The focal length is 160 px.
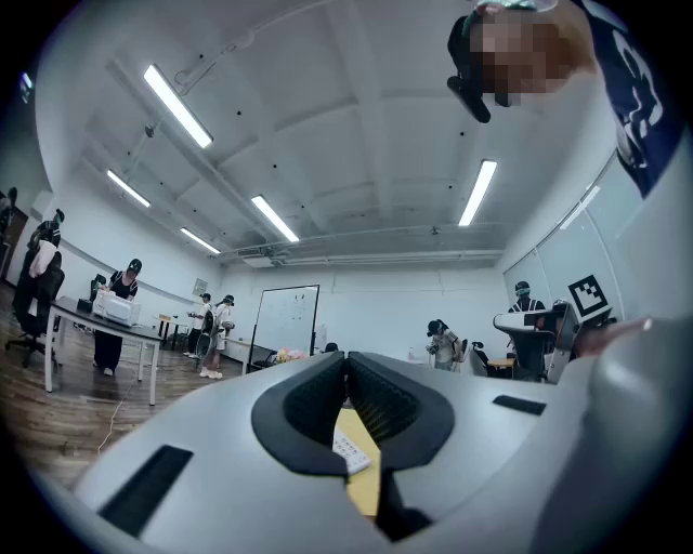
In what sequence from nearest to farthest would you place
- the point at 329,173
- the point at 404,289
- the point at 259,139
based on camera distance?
the point at 259,139, the point at 329,173, the point at 404,289

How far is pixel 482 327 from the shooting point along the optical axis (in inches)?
103.49

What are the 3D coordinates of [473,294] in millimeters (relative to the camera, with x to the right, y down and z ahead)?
(2724, 434, 2942)

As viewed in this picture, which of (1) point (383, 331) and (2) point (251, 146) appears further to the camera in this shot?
(1) point (383, 331)

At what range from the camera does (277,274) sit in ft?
15.037

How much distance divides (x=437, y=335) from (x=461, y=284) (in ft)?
5.642

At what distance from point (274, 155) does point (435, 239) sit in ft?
12.230

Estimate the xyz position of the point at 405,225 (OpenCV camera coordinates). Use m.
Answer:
(1.491, -1.212, 3.824)

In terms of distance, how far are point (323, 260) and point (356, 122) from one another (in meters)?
2.688

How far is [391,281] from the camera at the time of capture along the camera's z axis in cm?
360.0

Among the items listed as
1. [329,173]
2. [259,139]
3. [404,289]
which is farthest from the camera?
[404,289]

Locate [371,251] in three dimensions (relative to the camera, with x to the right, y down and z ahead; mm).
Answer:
(661, -567, 3984)

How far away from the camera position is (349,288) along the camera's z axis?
3798mm

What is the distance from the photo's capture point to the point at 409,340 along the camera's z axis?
9.747ft

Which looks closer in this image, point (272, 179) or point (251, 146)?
point (251, 146)

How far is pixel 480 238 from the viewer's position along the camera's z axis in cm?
313.0

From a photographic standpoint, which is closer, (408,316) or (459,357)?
(459,357)

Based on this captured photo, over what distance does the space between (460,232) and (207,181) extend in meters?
5.400

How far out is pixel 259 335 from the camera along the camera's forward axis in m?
2.216

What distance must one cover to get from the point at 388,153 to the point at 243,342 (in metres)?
4.415

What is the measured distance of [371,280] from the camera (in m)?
3.732

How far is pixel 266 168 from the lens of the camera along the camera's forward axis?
2495mm

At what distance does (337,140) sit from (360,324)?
134.75 inches
